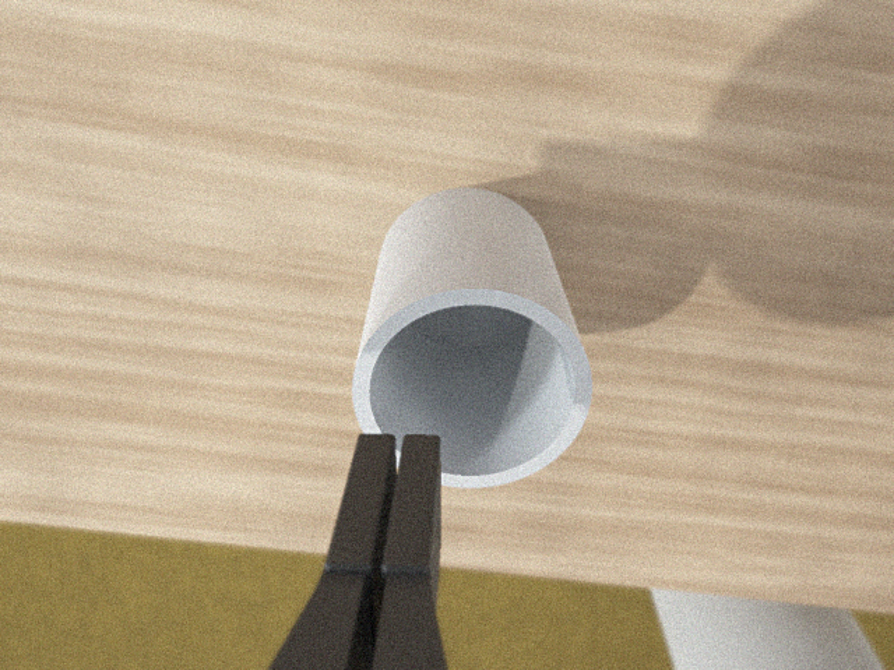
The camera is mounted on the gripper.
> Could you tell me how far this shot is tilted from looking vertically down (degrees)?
30
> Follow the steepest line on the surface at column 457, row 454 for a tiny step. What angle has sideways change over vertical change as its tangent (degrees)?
1
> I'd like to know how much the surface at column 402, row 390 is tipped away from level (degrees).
89
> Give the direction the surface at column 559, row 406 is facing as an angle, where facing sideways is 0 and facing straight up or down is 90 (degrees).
1
